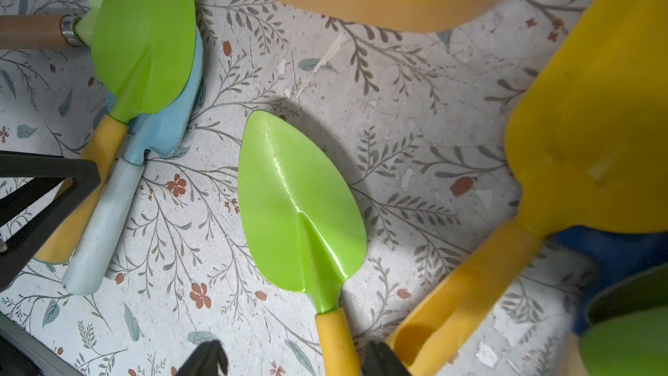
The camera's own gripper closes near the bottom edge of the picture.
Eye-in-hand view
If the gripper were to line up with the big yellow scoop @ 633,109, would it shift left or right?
right
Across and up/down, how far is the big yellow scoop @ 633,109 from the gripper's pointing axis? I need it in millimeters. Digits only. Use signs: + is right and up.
[133, 60]
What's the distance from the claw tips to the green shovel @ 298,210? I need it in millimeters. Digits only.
93
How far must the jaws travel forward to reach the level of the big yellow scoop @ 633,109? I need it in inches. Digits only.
2.3
